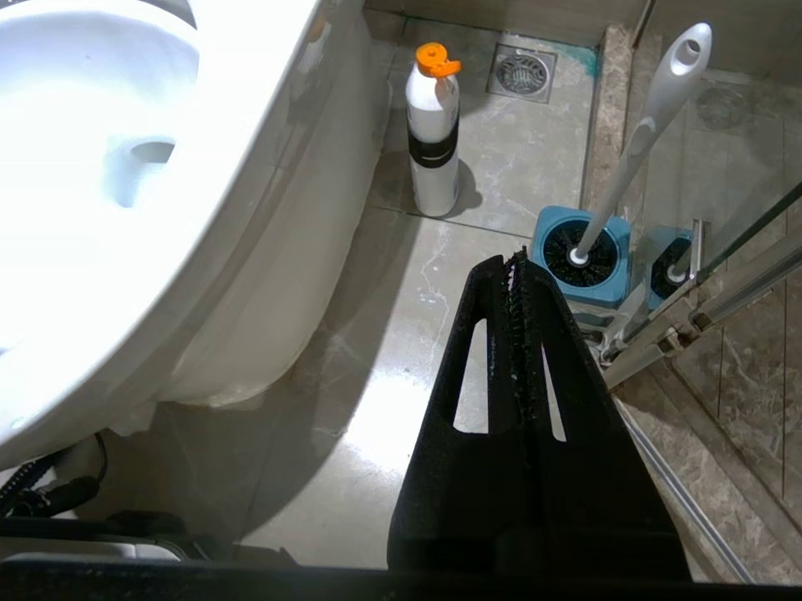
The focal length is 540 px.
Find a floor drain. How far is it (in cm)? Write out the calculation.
Location: (522, 74)
Endpoints: (492, 67), (552, 79)
Size in the image = sqrt((552 - 492)^2 + (79 - 67)^2) = 61 px
True size: about 9.7 cm
Distance = focal length * true size / size in the image = 540 * 9.7 / 61 = 85.9 cm
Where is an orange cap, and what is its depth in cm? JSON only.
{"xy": [432, 58], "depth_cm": 51.1}
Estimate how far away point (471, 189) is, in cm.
77.4
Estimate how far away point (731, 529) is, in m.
0.583
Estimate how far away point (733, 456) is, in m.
0.626
